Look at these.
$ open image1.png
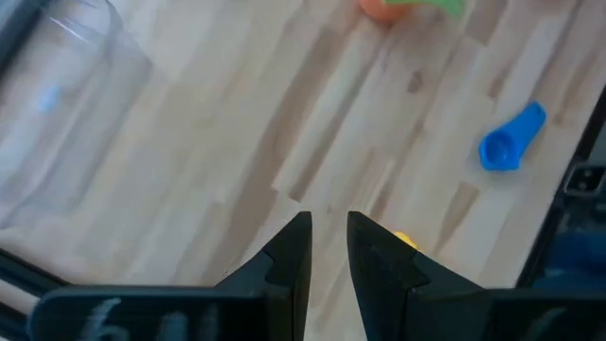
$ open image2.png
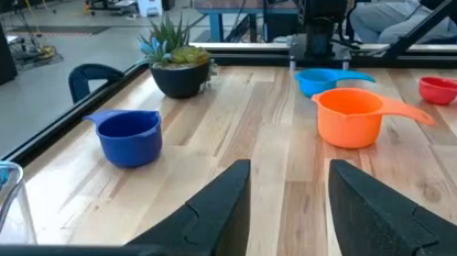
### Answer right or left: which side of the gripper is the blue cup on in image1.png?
right

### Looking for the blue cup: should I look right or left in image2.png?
left

